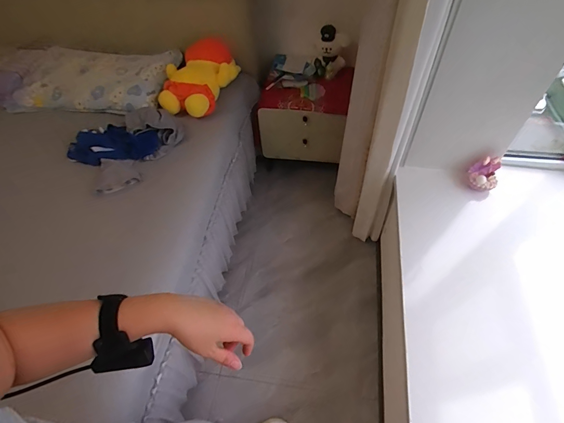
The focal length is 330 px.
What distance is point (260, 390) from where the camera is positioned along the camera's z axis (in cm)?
123.5

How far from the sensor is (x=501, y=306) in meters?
1.706

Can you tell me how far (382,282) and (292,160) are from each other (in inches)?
29.94

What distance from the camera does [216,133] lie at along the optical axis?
1.361 metres

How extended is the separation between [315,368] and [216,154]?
934 mm

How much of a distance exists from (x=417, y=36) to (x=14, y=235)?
190.8 cm

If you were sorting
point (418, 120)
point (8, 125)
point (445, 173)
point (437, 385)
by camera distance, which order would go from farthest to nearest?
point (437, 385) > point (8, 125) > point (445, 173) > point (418, 120)

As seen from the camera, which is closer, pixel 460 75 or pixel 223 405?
pixel 460 75

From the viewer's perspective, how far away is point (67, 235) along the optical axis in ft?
5.360

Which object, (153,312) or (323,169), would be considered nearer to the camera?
(153,312)

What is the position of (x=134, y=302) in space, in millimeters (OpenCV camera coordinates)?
(-184, 114, 416)

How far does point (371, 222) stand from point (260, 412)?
896 millimetres

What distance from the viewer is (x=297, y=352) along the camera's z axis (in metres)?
1.316

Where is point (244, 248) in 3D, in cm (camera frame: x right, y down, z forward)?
(-18.0, 17.8, 159.4)

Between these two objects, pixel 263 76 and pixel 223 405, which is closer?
pixel 223 405

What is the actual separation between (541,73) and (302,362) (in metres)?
1.268

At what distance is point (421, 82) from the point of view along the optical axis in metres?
0.972

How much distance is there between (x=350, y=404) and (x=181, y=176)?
1080mm

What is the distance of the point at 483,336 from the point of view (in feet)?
5.778

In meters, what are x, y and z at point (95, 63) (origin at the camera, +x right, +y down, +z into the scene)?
(-0.695, -0.554, 1.244)

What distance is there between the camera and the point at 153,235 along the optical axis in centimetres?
147.2

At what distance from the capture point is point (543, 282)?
150.3 cm

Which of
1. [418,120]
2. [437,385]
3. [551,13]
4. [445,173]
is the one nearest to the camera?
[551,13]
